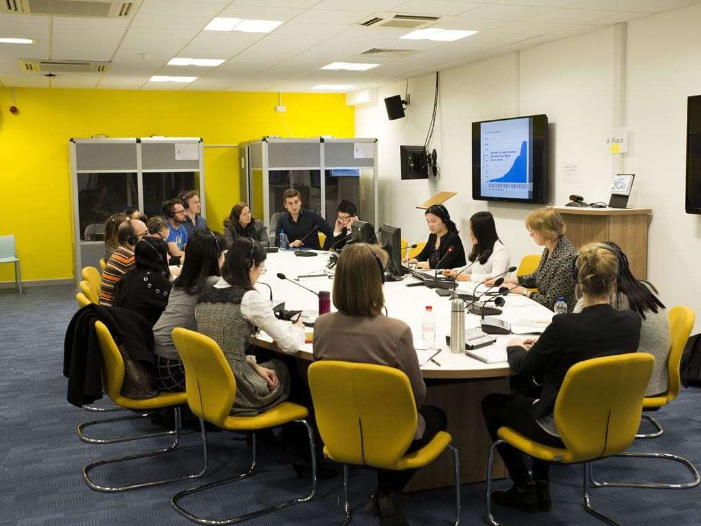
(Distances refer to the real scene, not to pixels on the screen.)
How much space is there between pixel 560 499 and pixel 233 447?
183cm

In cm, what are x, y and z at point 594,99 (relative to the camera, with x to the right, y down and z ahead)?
(214, -143, 651)

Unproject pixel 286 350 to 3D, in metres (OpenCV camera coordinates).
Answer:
(-0.29, 0.40, 3.41)

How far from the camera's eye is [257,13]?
5.67 meters

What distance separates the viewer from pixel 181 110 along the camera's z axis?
36.4 feet

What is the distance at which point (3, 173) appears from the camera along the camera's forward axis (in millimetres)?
10486

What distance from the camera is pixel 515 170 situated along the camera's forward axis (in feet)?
24.8

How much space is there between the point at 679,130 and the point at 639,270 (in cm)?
113

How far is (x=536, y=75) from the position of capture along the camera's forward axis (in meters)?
7.31

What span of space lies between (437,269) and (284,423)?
2861 mm

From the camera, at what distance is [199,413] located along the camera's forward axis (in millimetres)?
3434

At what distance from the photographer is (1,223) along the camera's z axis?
10.5 metres

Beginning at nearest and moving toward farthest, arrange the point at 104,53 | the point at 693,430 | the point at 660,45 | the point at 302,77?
the point at 693,430, the point at 660,45, the point at 104,53, the point at 302,77

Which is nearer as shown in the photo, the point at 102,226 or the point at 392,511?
the point at 392,511

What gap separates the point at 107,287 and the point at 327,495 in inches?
81.6

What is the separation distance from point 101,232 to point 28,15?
4.39m

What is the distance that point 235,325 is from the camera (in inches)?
135

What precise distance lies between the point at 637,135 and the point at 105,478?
4678 millimetres

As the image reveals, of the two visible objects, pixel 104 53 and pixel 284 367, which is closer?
pixel 284 367

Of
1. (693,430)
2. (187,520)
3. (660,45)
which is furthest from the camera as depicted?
(660,45)

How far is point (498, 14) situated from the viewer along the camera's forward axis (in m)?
5.75

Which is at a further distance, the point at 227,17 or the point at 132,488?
the point at 227,17

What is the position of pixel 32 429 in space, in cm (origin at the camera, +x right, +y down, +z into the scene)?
(-196, 103, 467)
